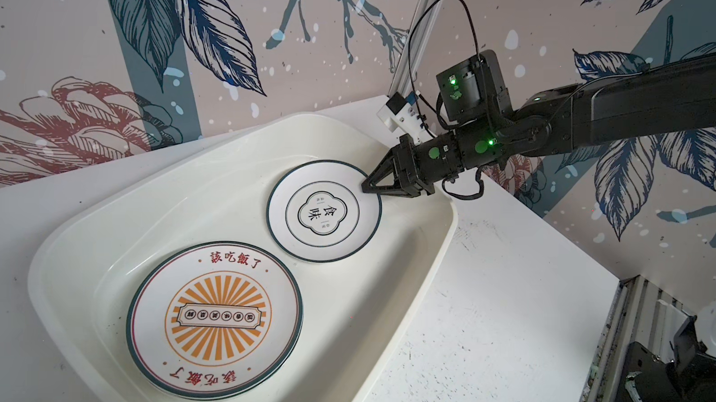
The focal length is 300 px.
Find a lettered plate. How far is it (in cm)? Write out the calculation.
Position in the image: (321, 214)
Opposite edges: (267, 211), (381, 211)
Apparent size = 381 - 267 = 114 px
Physical size ≈ 19.0 cm
Distance = focal length × physical size / apparent size = 300 × 19.0 / 114 = 50.0 cm
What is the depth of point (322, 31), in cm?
61.0
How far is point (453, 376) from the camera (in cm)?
40.4
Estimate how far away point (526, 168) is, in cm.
73.7
